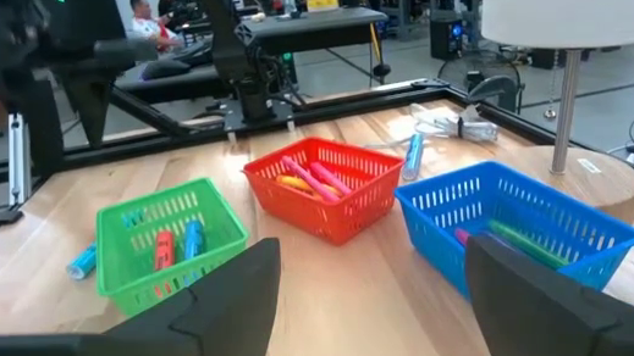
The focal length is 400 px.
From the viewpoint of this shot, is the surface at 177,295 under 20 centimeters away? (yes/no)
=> yes
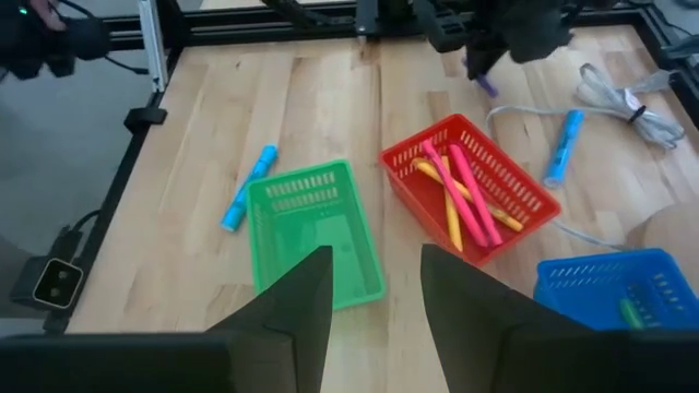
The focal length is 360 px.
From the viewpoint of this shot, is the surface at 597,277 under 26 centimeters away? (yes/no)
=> no
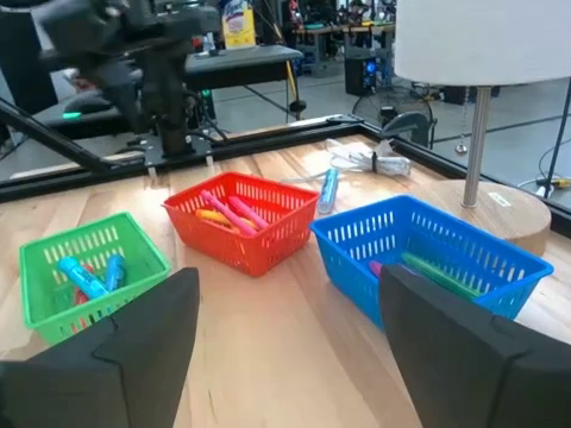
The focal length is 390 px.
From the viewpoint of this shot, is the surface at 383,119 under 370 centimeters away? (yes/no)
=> yes
